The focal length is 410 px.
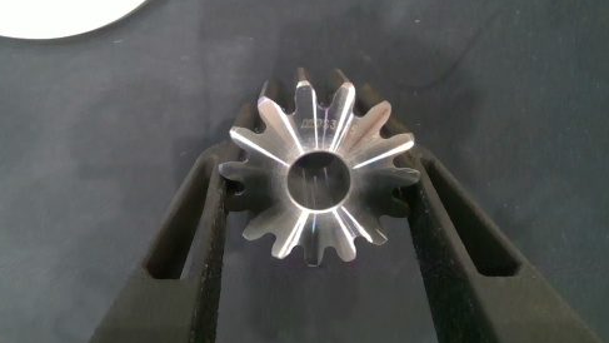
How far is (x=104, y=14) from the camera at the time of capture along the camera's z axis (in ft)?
0.422

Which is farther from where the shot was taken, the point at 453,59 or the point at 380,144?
the point at 453,59

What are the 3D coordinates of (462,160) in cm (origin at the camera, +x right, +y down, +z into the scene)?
(5.8, -0.4, 15.6)

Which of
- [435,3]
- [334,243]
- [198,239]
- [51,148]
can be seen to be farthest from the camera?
[51,148]

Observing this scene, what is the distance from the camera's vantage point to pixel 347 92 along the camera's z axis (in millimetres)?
98

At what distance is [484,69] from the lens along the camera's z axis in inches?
5.61

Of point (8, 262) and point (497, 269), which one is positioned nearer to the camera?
point (497, 269)

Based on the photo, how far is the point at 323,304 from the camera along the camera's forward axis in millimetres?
186

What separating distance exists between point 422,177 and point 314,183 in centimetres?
2.7

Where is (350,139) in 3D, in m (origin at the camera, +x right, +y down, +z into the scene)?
(0.011, -0.008, 0.100)

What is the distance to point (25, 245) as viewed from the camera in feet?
0.581

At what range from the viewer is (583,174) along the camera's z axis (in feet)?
0.517

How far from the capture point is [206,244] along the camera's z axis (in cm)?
8.2

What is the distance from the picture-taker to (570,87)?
14.5 centimetres

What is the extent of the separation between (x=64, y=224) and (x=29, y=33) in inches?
3.25

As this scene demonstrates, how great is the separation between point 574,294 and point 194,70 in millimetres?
182

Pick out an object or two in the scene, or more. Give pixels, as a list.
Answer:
- larger gear (322,167)

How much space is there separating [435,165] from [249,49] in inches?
2.94
